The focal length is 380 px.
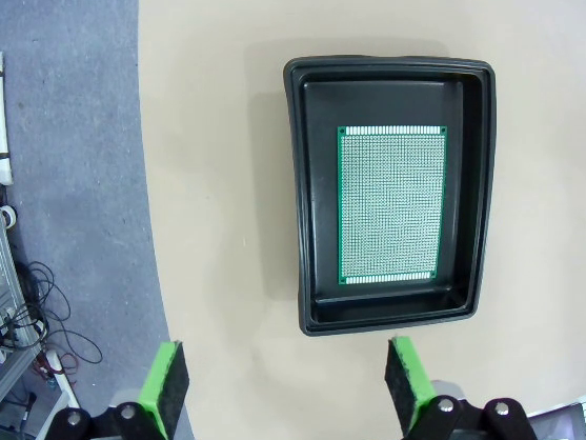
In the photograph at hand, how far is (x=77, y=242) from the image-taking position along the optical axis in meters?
1.233

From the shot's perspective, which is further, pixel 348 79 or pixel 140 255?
pixel 140 255

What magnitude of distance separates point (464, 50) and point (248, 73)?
0.510 ft

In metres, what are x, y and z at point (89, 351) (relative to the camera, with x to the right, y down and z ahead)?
(-0.870, 0.557, 1.394)

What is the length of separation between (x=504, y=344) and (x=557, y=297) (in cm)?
7.2

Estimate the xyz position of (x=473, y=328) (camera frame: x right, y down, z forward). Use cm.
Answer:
(16.8, 9.9, 31.3)

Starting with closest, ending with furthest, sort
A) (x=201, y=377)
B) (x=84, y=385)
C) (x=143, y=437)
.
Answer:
(x=143, y=437)
(x=201, y=377)
(x=84, y=385)

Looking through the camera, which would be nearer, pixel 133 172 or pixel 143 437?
pixel 143 437

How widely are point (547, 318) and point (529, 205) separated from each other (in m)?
0.132

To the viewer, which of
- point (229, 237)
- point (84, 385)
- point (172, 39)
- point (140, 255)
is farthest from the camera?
point (84, 385)

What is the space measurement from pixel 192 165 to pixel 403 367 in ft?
0.657

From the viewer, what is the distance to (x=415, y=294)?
0.291 m

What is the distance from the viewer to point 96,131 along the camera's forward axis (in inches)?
43.65

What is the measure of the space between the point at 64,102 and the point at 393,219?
1.225 metres

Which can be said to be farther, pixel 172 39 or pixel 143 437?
pixel 172 39

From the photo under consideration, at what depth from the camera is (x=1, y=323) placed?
1.085 metres

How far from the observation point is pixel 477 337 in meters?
0.316

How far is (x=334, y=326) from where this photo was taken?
27.2 centimetres

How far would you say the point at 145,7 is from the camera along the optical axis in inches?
8.73

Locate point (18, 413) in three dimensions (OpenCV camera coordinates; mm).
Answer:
(-1482, 1033, 1459)

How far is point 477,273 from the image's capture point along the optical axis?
0.851 feet

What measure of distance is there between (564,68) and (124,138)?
1.176 meters

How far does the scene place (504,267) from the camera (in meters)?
0.293
